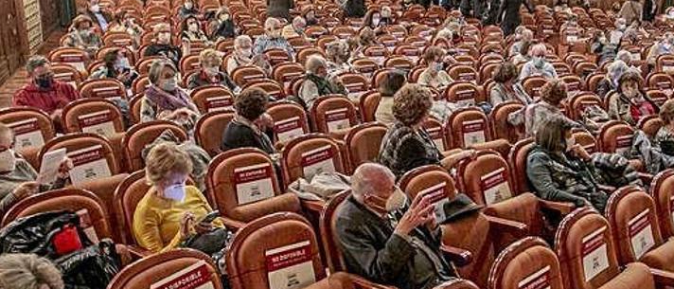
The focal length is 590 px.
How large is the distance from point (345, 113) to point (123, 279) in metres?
3.16

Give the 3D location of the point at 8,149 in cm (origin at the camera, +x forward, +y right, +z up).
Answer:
(303, -157, -3)

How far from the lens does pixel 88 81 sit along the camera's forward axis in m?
5.35

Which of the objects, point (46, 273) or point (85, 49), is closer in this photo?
point (46, 273)

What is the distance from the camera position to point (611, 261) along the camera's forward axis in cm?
265

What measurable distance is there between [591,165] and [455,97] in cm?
207

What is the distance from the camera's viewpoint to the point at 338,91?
554 cm

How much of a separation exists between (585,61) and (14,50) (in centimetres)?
811

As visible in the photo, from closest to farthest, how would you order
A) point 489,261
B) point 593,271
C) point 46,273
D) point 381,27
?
point 46,273 → point 593,271 → point 489,261 → point 381,27

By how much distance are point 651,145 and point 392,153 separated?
2089mm

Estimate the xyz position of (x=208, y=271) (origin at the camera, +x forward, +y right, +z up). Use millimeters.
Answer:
(2246, -470, -474)

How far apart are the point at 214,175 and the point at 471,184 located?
4.76ft

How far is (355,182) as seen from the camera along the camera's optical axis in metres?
2.56

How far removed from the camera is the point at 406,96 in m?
3.42

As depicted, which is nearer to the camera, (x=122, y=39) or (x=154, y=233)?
(x=154, y=233)

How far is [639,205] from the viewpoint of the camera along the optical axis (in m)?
2.90

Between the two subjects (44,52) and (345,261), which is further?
(44,52)

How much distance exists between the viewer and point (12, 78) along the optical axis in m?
8.71

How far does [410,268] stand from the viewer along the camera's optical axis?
246cm

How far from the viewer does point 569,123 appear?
12.0ft

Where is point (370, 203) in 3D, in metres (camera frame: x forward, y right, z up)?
(2.53, 0.15, -0.25)

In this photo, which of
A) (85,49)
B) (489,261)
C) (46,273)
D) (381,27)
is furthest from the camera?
(381,27)

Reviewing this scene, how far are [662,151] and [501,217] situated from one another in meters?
1.79
